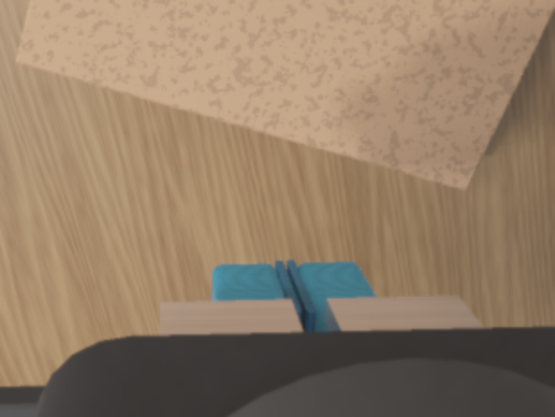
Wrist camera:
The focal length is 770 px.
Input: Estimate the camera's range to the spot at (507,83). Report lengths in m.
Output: About 0.230 m
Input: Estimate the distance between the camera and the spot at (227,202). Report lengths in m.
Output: About 0.256 m
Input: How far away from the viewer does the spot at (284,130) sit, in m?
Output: About 0.224 m
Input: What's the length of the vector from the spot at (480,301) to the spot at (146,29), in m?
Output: About 0.157 m
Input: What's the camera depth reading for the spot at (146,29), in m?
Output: About 0.205 m
